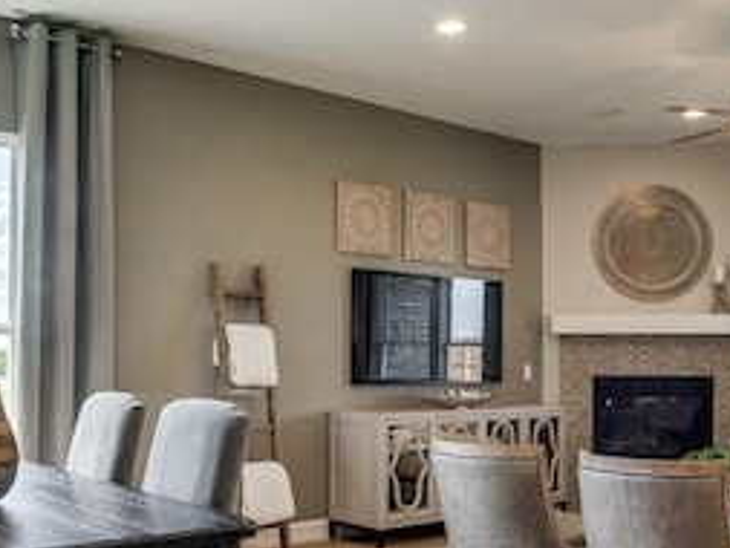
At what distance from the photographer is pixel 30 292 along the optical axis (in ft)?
15.0

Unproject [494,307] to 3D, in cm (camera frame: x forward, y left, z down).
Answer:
(706, -95, 26)

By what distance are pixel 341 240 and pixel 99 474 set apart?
120 inches

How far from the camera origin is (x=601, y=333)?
289 inches

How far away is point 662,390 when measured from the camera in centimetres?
741

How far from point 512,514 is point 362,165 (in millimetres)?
3099

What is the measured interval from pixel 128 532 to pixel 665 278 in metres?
6.15

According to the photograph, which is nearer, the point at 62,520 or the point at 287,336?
the point at 62,520

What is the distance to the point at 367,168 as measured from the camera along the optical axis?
6.35m

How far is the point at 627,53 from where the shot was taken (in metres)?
5.42

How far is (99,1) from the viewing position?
457cm

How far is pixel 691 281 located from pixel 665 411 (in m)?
1.04

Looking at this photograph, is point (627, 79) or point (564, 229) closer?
point (627, 79)

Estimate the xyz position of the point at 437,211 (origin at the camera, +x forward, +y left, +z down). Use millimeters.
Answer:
(6745, -492, -418)

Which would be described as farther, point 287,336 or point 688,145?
point 688,145

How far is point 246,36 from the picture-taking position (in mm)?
5067

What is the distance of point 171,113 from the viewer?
5.37 m

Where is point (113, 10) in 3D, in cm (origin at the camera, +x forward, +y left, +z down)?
(468, 124, -128)

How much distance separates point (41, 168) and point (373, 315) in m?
2.39

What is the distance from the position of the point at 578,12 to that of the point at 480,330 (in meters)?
2.72

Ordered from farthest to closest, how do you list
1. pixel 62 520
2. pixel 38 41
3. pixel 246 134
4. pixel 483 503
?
pixel 246 134
pixel 38 41
pixel 483 503
pixel 62 520

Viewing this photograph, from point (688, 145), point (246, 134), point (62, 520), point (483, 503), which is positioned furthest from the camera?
point (688, 145)

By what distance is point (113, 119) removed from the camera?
511 cm
